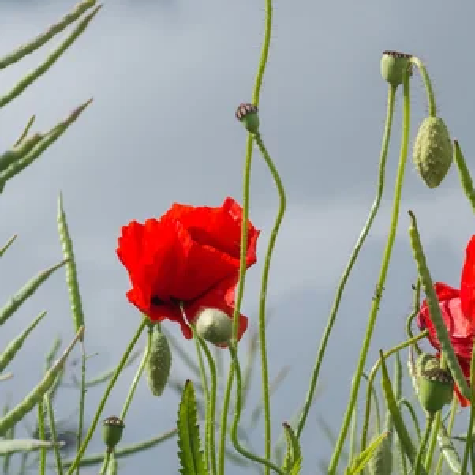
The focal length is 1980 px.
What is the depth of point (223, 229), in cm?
98.7
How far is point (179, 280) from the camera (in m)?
0.976
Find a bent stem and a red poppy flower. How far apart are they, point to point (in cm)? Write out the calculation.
Bent stem: at (374, 305), depth ≈ 93.0 cm
Red poppy flower: at (187, 262), depth ≈ 97.7 cm
Difference in the image plane ≈ 9.7 cm
Depth difference = 97.7 - 93.0 = 4.7 cm
Distance = sqrt(difference in the image plane^2 + depth difference^2) = sqrt(9.7^2 + 4.7^2) = 10.8 cm
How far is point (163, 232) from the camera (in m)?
0.978
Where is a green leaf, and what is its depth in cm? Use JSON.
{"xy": [191, 464], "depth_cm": 91.4}
